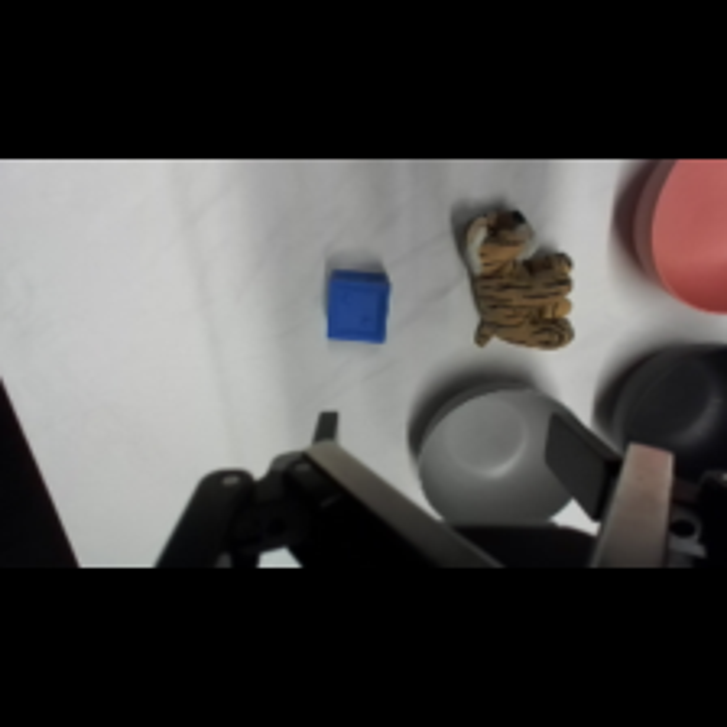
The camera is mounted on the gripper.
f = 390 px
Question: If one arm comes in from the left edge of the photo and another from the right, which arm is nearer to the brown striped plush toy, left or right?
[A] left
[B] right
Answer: B

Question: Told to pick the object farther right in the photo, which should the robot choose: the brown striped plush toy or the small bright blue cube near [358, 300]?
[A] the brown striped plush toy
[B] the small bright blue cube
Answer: A

